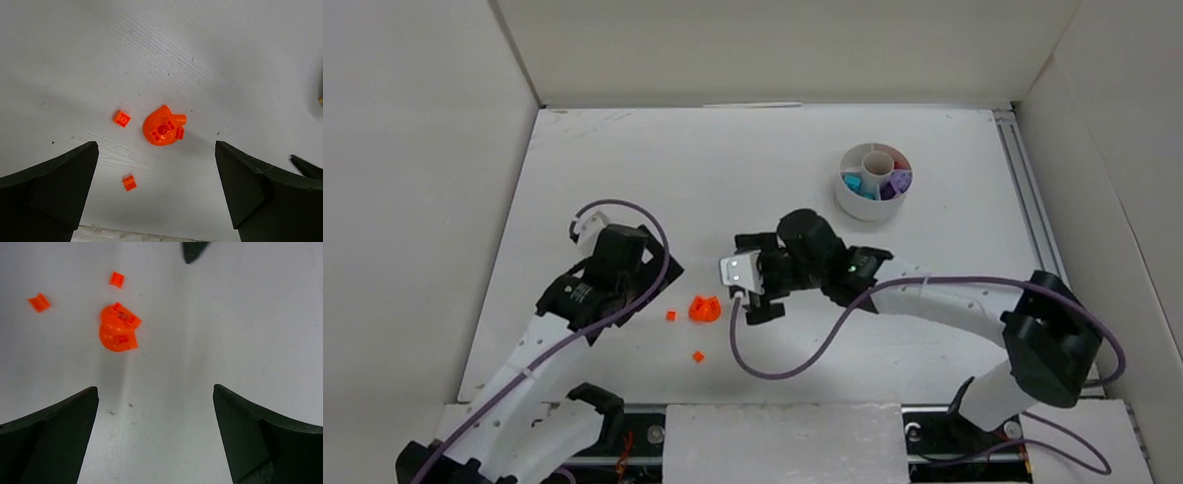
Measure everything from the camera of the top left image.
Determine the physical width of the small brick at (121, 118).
Probably around 1.8 centimetres.

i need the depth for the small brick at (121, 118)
The small brick at (121, 118) sits about 24.4 centimetres away.

